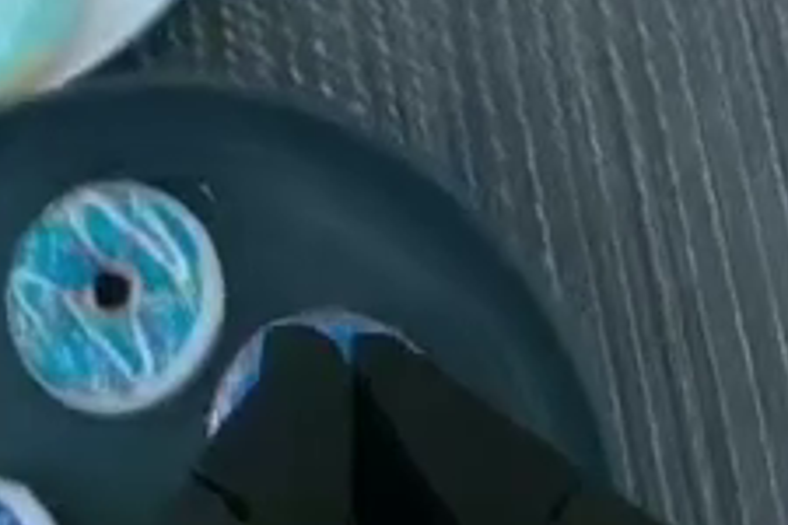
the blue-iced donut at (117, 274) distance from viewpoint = 248 millimetres
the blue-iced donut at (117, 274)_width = 47 millimetres
